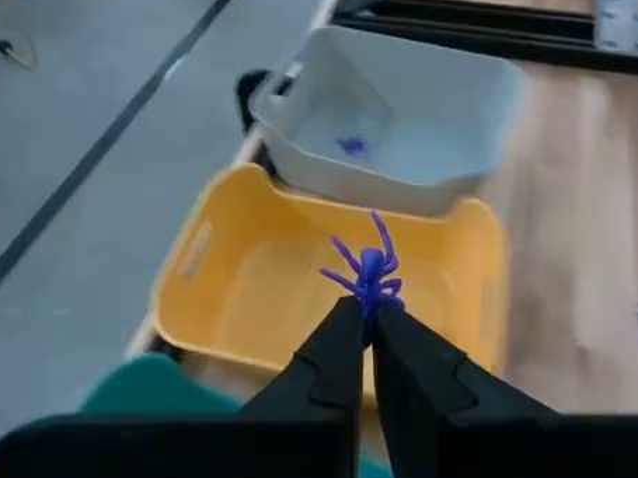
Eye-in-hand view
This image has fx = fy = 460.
* **distance camera to the spot at (637, 132) (cm):** 42.4
* **distance camera to the spot at (161, 188) (cm):** 160.0
* **distance camera to the spot at (303, 114) (cm):** 45.1
* **distance camera to the spot at (174, 217) (cm):** 151.9
* **distance camera to the spot at (478, 257) (cm):** 30.1
* **distance camera to the spot at (281, 112) (cm):** 41.5
* **depth to the spot at (226, 293) (cm):** 35.2
* **true distance the spot at (174, 217) to the spot at (637, 132) (cm):** 134.7
